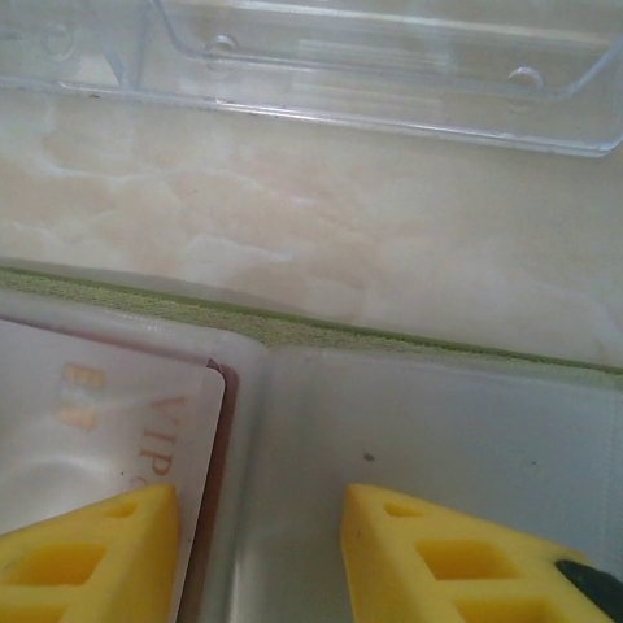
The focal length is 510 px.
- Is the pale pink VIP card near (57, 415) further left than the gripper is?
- Yes.
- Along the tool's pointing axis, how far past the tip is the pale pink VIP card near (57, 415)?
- 1.9 centimetres.
